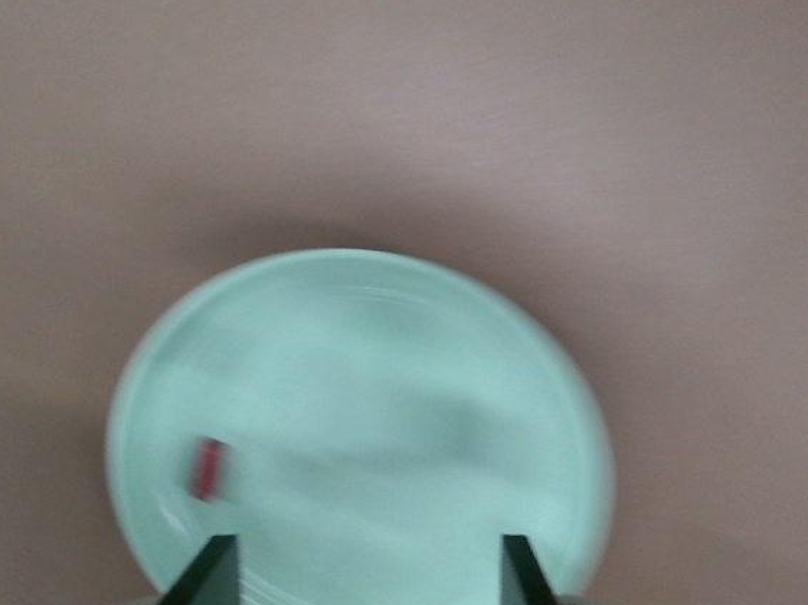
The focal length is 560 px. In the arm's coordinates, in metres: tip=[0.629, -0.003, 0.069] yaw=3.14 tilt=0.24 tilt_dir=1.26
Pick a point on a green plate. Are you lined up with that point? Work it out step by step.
Green plate: pixel (405, 424)
Spot straight below the gripper: (392, 439)
Error right in the picture ≈ 0.005 m
Error up in the picture ≈ 0.007 m
Picture right, in the arm's axes = (cos(yaw), sin(yaw)) = (cos(3.14), sin(3.14)) = (-1.000, 0.002)
Picture up, in the arm's axes = (-sin(yaw), cos(yaw)) = (-0.002, -1.000)
Move = error right × picture right + error up × picture up = 0.005 × (-1.000, 0.002) + 0.007 × (-0.002, -1.000) = (-0.005, -0.007) m
Target = tip + move = (0.629, -0.003) + (-0.005, -0.007) = (0.624, -0.010) m
Length of the move = √((-0.005)² + (-0.007)²) = 0.009 m
Lined up (within 0.02 m)? 0.009 < 0.02, so yes
